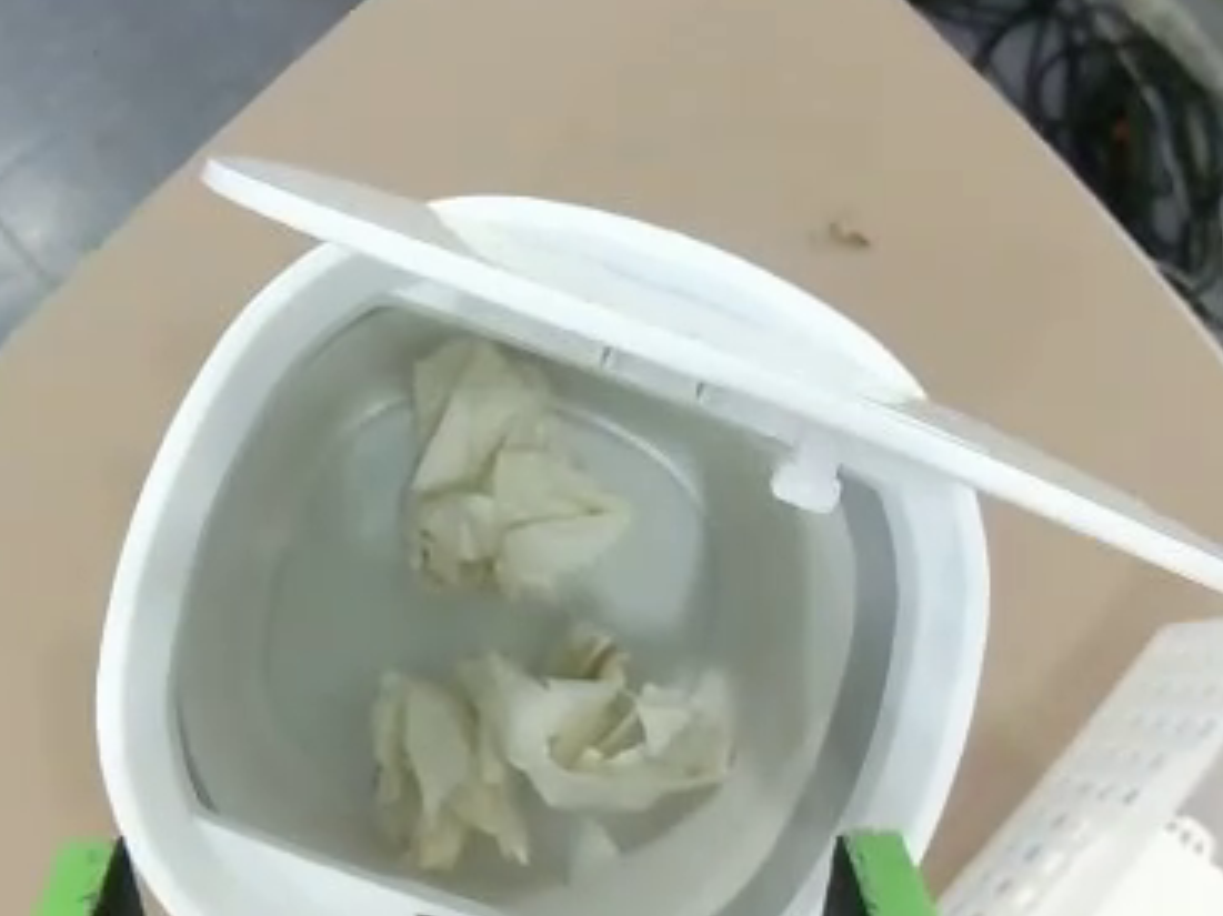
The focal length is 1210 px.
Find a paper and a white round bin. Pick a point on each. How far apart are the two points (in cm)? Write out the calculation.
Paper: pixel (504, 514), depth ≈ 29.3 cm
White round bin: pixel (801, 547), depth ≈ 27.2 cm
Difference across the image ≈ 6.8 cm
Depth difference = 29.3 − 27.2 = 2.1 cm
Straight-line distance = √(difference across the image² + depth difference²) = √(6.8² + 2.1²) = 7.1 cm
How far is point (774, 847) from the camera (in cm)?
22.7
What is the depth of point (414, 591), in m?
0.302
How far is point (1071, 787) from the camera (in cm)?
30.4
